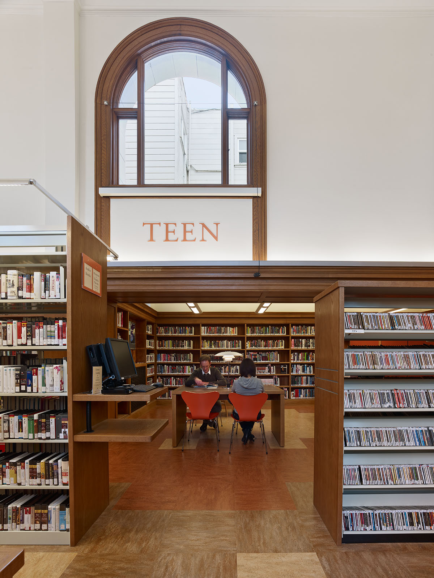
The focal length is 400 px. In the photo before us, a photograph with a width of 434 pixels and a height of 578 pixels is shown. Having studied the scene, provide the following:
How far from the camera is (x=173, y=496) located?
13.6ft

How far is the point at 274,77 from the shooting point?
612cm

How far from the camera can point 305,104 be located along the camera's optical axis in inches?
240

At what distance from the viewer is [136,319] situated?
9.67 metres

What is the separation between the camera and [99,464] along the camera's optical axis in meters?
3.72

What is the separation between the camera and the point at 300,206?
237 inches

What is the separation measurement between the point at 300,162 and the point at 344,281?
348 cm

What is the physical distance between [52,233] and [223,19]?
15.7ft

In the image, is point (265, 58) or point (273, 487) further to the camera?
point (265, 58)

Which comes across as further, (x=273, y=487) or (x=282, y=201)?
(x=282, y=201)

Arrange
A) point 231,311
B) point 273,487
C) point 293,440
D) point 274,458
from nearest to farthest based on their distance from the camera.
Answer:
point 273,487, point 274,458, point 293,440, point 231,311

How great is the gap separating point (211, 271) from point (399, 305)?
2714 mm

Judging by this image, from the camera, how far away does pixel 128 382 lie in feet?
26.4

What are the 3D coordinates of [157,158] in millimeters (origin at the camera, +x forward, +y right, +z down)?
(6461, -945, -2083)

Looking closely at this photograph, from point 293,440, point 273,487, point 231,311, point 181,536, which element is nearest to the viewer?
point 181,536

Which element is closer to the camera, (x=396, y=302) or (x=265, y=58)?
(x=396, y=302)

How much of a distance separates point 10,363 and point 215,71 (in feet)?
17.7

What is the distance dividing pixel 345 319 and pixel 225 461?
2984mm

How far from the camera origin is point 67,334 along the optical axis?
321cm

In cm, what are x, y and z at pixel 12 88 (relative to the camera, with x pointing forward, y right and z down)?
(611, -308, -304)

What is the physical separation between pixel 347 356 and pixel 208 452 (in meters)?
3.24

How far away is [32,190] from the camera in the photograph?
606 centimetres

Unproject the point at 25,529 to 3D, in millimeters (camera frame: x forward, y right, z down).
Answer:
(3209, -1523, 1913)
